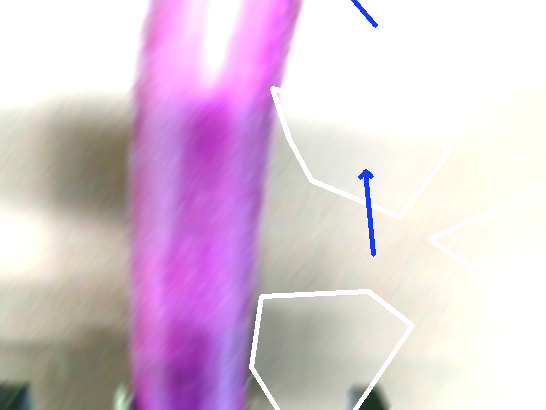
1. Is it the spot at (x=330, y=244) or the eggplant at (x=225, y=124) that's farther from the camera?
The spot at (x=330, y=244).
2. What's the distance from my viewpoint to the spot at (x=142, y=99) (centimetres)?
15.9 cm.
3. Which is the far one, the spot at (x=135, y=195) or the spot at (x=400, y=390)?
The spot at (x=400, y=390).
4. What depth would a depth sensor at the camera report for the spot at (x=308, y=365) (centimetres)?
23.8 cm.
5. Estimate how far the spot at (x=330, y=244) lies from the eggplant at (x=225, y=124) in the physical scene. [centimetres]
8.7 cm.
